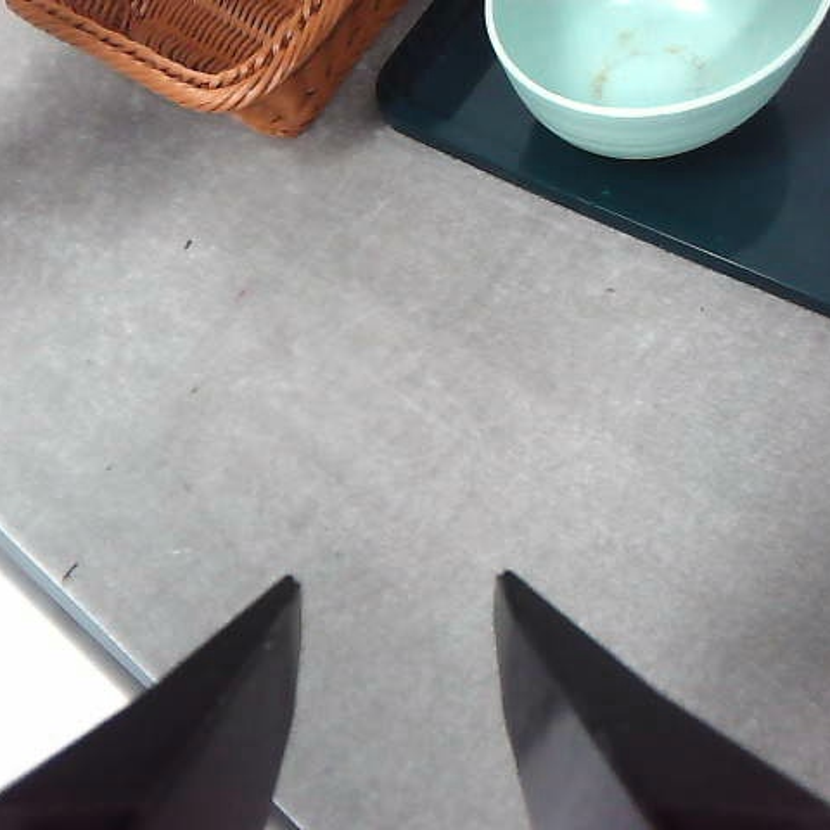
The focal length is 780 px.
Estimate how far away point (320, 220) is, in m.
0.355
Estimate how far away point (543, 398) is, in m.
0.297
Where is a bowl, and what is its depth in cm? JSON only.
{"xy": [632, 78], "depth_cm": 32.9}
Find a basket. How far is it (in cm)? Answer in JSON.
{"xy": [267, 61], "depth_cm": 31.4}
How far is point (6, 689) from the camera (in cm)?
31.7
